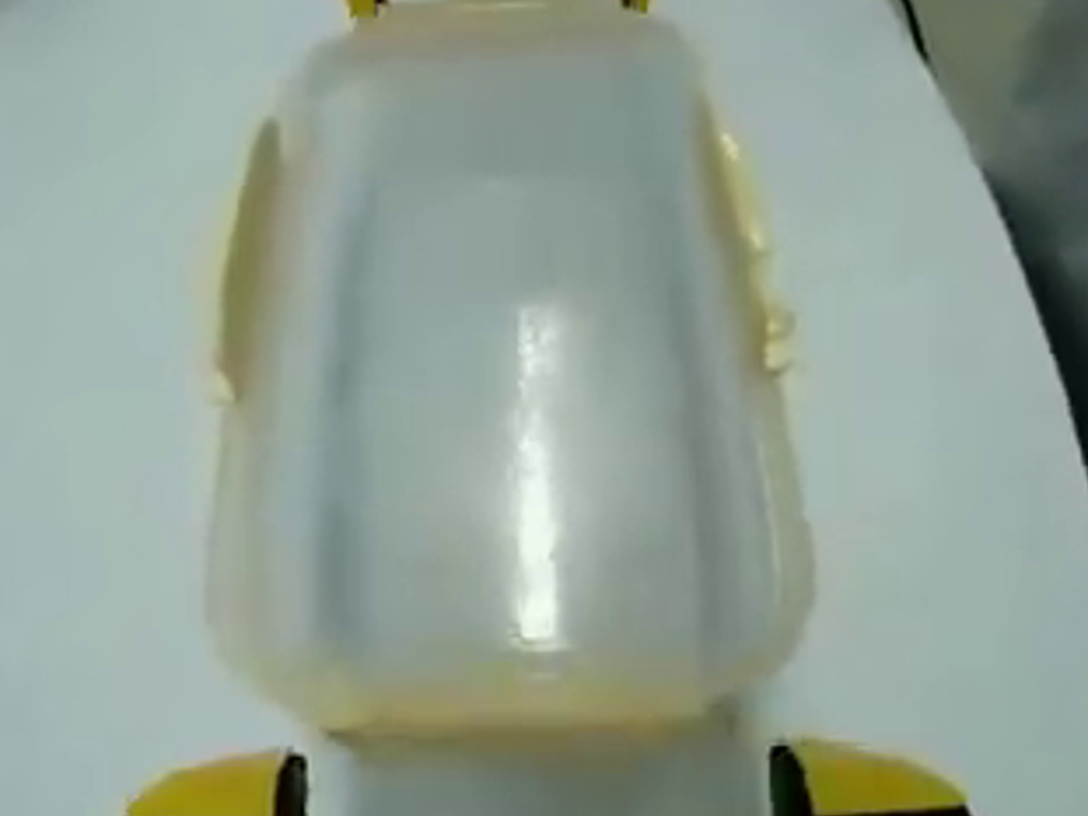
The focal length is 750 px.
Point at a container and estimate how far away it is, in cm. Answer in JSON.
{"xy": [509, 513], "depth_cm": 20.2}
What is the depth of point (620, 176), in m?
0.25
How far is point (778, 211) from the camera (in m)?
0.24
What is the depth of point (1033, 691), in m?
0.17
